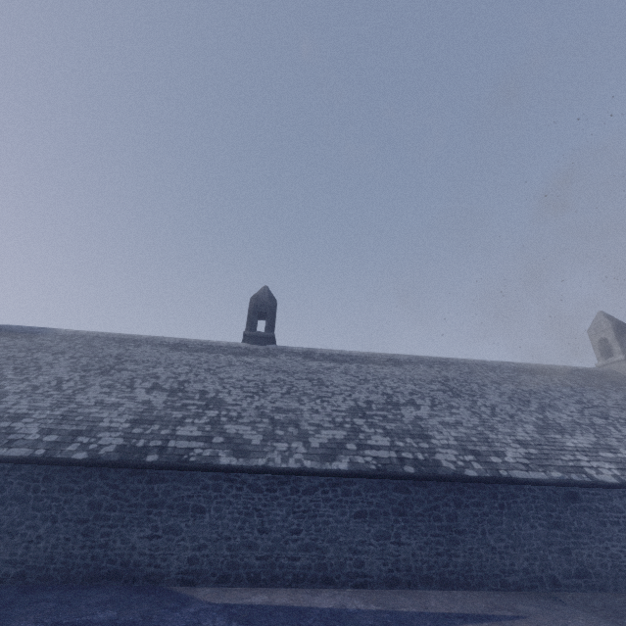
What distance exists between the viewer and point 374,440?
11.1 meters

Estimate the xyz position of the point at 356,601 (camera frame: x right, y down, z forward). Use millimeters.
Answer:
(1070, 7213, 7742)

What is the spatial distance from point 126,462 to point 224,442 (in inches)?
110

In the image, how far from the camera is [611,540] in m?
9.74

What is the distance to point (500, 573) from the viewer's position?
9055 millimetres

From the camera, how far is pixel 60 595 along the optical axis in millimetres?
7387

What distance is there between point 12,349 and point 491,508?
20.7 m

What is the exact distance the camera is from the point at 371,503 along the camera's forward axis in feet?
31.1

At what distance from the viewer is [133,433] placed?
1022cm

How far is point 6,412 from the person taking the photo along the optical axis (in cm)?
1052

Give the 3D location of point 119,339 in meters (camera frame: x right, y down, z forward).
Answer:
(-10.54, 1.52, 17.01)

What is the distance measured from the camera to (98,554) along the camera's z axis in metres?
8.28

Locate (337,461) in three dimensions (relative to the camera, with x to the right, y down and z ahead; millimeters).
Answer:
(779, 4781, 9941)

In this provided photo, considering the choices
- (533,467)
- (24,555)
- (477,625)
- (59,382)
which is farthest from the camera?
(59,382)

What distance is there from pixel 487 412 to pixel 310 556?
9.32 meters

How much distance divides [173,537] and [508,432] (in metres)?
12.2

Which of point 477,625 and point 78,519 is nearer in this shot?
point 477,625

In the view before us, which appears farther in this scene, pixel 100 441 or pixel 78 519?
pixel 100 441

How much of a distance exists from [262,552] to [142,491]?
382 centimetres

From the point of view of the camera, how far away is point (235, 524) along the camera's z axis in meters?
8.89

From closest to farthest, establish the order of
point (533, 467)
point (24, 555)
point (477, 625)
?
point (477, 625), point (24, 555), point (533, 467)

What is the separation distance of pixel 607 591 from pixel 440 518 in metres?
5.15

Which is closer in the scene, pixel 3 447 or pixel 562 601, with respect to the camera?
pixel 562 601
